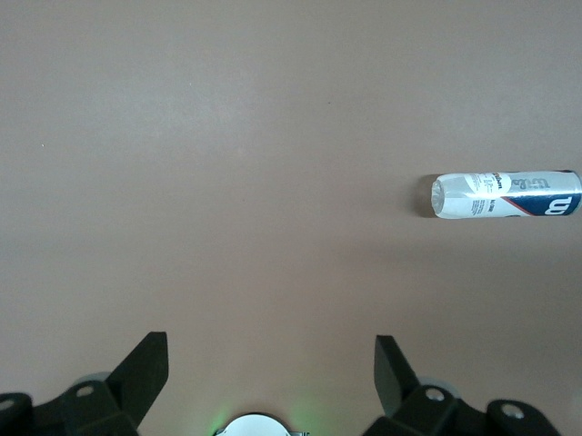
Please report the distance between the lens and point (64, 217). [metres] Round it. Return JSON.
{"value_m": 0.64}
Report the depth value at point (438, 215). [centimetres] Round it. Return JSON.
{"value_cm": 58}
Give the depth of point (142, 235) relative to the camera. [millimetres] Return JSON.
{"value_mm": 648}
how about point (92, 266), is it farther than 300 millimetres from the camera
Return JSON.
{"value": true}
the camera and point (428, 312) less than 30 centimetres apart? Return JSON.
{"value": false}
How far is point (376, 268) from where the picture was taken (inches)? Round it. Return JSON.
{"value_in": 26}
